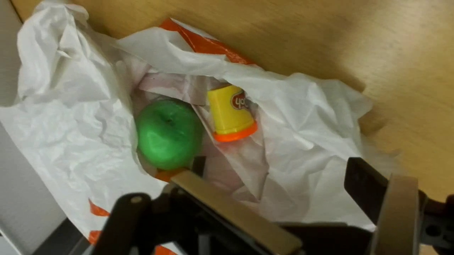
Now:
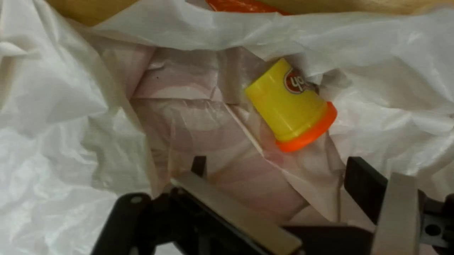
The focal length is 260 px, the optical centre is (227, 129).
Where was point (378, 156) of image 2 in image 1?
[288, 157]
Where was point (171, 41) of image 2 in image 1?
[157, 62]
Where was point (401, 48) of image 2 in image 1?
[274, 95]
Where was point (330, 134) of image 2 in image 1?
[264, 137]
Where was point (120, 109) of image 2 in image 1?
[117, 100]
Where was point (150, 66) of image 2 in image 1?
[149, 71]
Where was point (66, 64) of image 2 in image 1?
[92, 70]
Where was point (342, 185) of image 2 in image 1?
[268, 173]
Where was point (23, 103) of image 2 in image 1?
[67, 87]
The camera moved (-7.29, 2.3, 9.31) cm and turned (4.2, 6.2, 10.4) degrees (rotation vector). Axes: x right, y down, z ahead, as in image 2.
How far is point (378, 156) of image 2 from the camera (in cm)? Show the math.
Match in image 1: (288, 157)
Lens distortion: small
With the camera's turn undone = (288, 157) rotated by (-4.2, -6.2, -10.4) degrees = (265, 167)
Parallax in x = 265 − 378 = -113 px
Pixels from centre = 265 − 227 = 38 px
Depth = (focal length × move right − pixels from centre × move ahead) ÷ parallax = (260 × (-7.29) − 38 × 9.31) ÷ (-113) = (-1895.4 − 353.78) ÷ (-113) = -2249.18 ÷ (-113) = 19.9 cm
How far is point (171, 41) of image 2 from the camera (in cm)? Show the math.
Match in image 1: (157, 62)
Lens distortion: small
With the camera's turn undone = (157, 62) rotated by (-4.2, -6.2, -10.4) degrees = (118, 96)
Parallax in y = 96 − 41 = 55 px
Pixels from centre = 96 − 129 = -33 px
Depth = (focal length × move down − pixels from centre × move ahead) ÷ parallax = (260 × 2.3 − (-33) × 9.31) ÷ 55 = (598 − (-307.23)) ÷ 55 = 905.23 ÷ 55 = 16.5 cm
